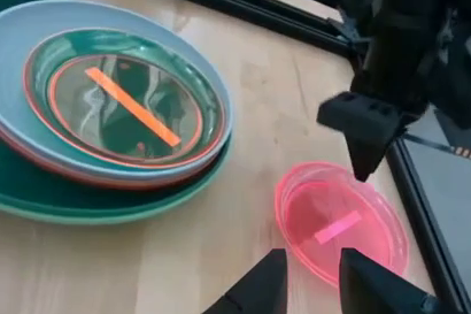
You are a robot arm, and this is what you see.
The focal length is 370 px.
Quick check: width of the orange-rimmed small plate @ (124, 99) in centimeters? Return JSON.
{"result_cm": 15.8}
For the log: distance between the pale blue plate @ (9, 47) and the orange-rimmed small plate @ (124, 99) in centimeters? Return JSON.
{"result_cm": 8.6}
